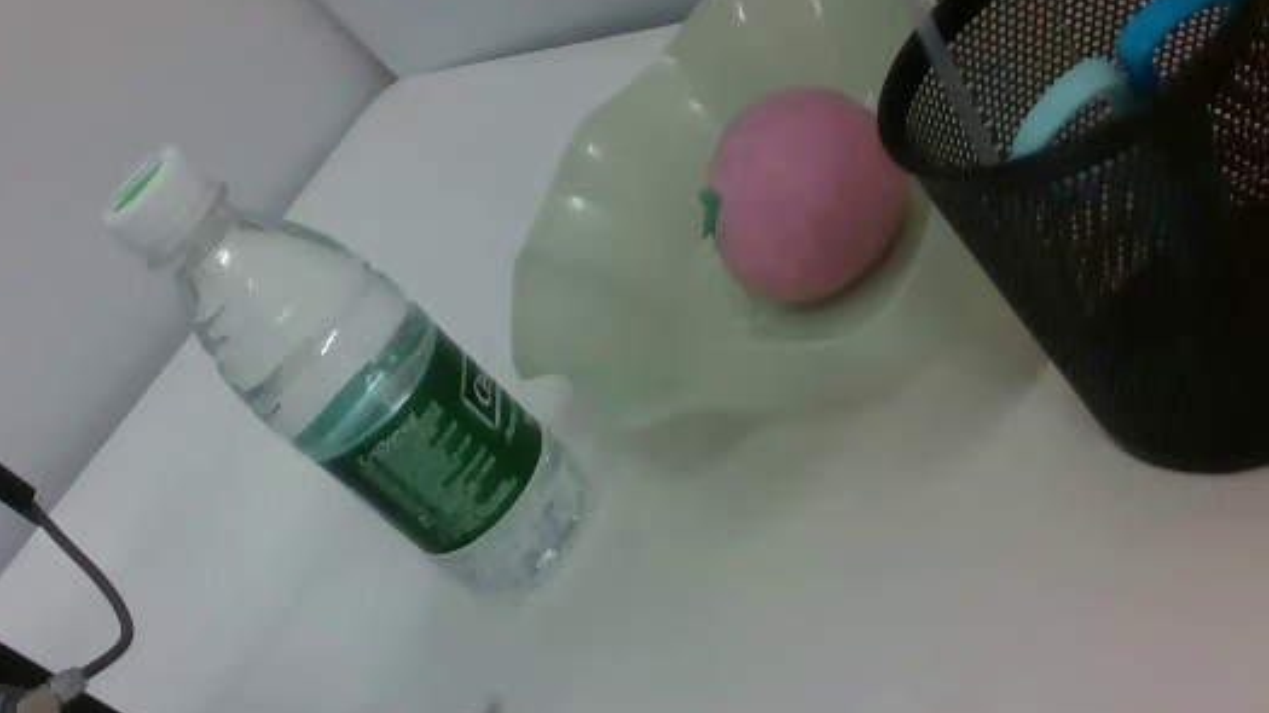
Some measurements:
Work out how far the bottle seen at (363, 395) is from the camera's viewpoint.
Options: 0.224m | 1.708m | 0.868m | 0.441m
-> 0.441m
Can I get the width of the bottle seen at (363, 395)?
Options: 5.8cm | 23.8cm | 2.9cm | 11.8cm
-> 5.8cm
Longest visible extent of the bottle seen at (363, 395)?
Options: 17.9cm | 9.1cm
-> 17.9cm
